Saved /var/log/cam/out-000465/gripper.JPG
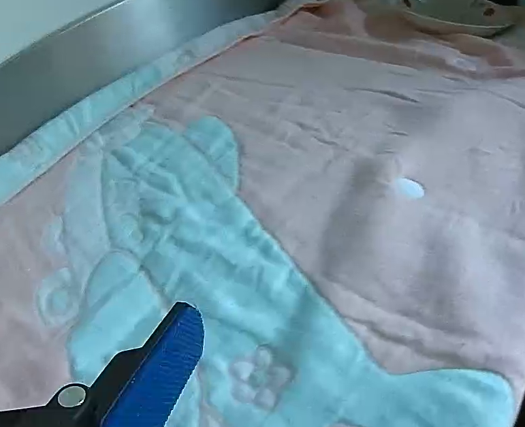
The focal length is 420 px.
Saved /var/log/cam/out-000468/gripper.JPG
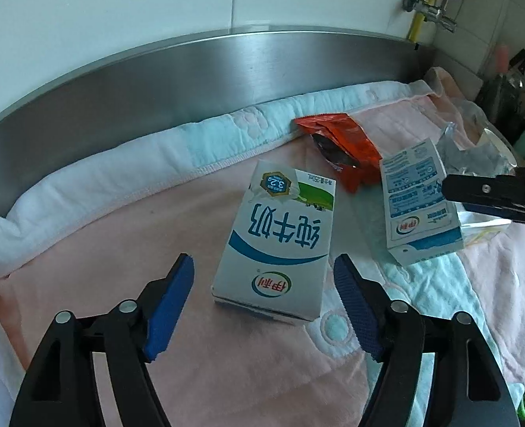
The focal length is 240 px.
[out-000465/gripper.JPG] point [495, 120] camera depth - 328 mm
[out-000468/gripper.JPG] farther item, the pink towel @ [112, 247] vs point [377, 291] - The pink towel @ [112, 247]
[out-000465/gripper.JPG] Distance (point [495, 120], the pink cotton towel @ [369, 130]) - 116 mm
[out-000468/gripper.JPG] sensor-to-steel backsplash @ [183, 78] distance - 186 mm
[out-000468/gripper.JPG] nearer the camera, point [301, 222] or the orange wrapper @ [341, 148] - Point [301, 222]
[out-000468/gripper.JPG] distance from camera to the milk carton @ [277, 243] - 148 mm
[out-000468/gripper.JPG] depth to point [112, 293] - 152 mm
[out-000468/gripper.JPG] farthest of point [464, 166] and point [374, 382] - Point [464, 166]
